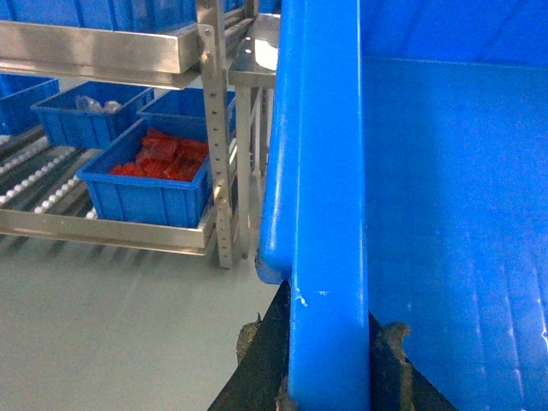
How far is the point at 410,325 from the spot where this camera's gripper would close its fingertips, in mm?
146

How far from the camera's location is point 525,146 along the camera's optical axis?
0.865ft

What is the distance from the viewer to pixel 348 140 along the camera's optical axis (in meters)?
0.08

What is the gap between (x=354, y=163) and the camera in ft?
0.25

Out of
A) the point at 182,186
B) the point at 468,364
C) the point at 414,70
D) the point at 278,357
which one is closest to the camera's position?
the point at 278,357

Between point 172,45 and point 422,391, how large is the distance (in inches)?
29.24

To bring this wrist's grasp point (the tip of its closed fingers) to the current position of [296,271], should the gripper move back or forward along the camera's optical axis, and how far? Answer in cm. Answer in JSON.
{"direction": "back", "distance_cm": 2.8}

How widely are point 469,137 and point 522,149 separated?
0.04 meters

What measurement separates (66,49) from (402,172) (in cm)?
73.4

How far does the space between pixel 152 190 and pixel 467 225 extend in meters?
0.88

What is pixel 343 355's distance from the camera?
0.217 feet

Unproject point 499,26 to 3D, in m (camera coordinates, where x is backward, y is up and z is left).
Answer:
(-0.262, 0.143, -0.165)

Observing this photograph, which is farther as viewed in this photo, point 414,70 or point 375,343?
point 414,70

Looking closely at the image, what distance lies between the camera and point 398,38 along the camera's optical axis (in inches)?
10.83

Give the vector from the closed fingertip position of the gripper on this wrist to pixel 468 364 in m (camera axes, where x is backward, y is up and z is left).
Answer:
(-0.109, -0.069, -0.104)

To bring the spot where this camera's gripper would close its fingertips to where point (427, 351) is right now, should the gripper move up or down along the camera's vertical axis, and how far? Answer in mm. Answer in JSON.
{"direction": "down", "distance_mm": 62}

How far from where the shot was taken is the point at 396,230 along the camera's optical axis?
0.24 m

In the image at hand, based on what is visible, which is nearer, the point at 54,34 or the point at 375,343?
the point at 375,343

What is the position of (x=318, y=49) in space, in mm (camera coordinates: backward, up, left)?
(-85, 40, -9)

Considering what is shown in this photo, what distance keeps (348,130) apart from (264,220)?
28 mm

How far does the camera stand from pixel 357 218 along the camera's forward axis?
0.237ft

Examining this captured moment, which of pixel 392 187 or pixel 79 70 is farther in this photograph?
pixel 79 70

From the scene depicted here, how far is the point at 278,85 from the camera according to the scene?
0.281ft

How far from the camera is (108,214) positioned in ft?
3.38

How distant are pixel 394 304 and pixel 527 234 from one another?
4.42 inches

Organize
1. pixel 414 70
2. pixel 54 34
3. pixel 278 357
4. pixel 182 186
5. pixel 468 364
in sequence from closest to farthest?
pixel 278 357
pixel 468 364
pixel 414 70
pixel 54 34
pixel 182 186

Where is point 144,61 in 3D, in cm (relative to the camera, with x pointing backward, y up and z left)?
(-68.5, 30.4, 27.7)
